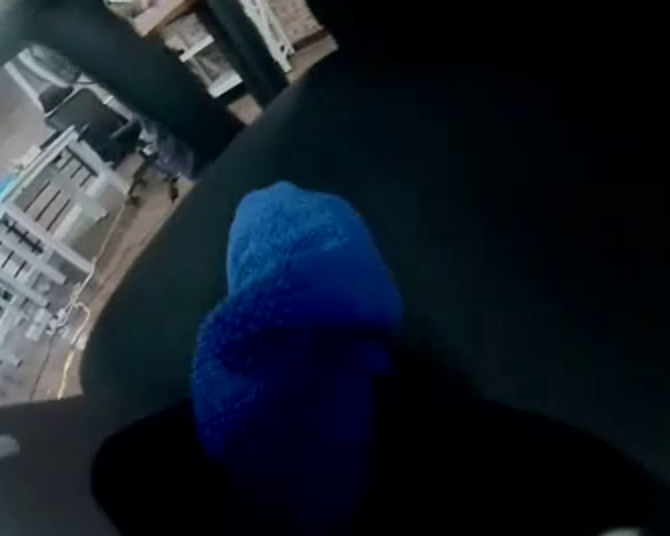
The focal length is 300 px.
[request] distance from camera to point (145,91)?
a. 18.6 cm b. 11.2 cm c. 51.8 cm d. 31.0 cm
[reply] a
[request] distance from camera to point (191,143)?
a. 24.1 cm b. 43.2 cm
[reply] a
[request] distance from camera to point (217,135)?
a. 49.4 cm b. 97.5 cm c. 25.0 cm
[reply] c
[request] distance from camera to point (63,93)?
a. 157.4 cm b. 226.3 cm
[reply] a
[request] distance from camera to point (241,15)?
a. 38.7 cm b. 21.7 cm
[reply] a
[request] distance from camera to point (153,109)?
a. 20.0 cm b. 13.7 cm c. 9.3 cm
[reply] a
